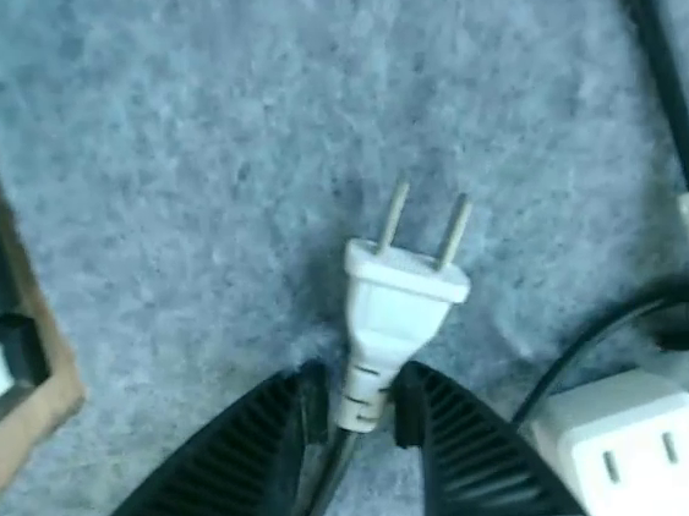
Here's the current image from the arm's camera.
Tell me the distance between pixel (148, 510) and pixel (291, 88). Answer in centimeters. 7.1
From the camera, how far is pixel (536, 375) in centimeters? 11.1
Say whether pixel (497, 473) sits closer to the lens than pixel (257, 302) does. yes
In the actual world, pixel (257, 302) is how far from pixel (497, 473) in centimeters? 5.2
